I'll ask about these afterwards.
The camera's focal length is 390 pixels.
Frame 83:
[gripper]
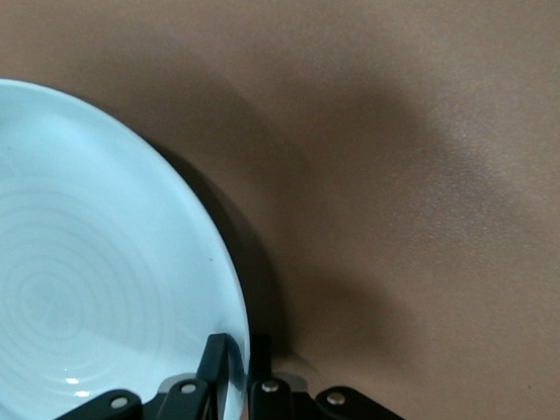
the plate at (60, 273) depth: 16 centimeters
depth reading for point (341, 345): 15 centimeters
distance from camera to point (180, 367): 16 centimeters
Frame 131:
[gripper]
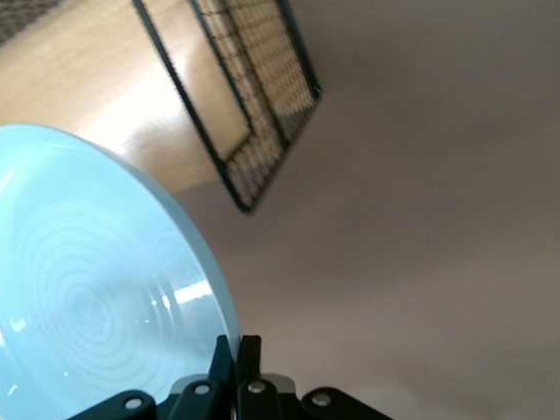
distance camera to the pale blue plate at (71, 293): 20 centimeters
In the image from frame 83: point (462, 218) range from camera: 13 centimeters
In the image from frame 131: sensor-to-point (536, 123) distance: 37 centimeters
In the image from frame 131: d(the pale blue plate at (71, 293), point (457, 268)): 42 centimeters
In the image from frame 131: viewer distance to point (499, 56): 35 centimeters
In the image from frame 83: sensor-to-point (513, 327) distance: 14 centimeters
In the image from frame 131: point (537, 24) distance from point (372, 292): 33 centimeters
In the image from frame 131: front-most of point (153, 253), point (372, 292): point (153, 253)
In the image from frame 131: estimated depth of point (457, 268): 47 centimeters
